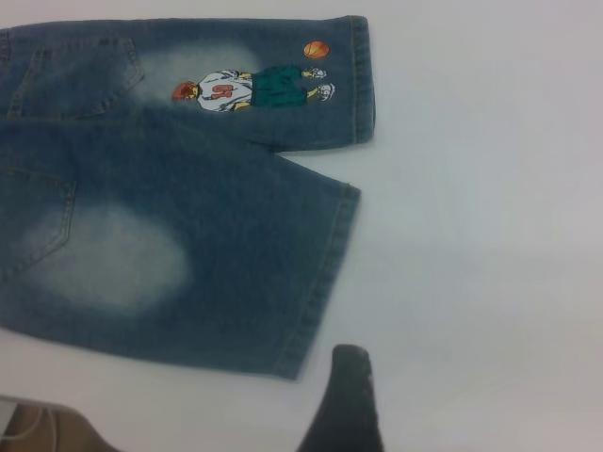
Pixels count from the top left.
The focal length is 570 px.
Report the depth value at the point at 419,185.
(A) 833 mm
(B) 531 mm
(C) 338 mm
(D) 1309 mm
-> (B) 531 mm
Looking at this photo, what's the depth of the point at 599,318?
(A) 441 mm
(B) 100 mm
(C) 164 mm
(D) 269 mm
-> (A) 441 mm
Along the viewing direction, how far away is the point at 458,109?
(A) 576 mm
(B) 982 mm
-> (A) 576 mm
For the log: distance between the point at 110,415 and the point at 243,46?
(A) 724 mm
(B) 420 mm
-> (B) 420 mm
Depth estimate for the point at 243,46, please.
(A) 1403 mm
(B) 657 mm
(C) 307 mm
-> (B) 657 mm
How long would a straight line from the point at 378,201 to the point at 599,318 be?
(A) 110 mm
(B) 201 mm
-> (B) 201 mm
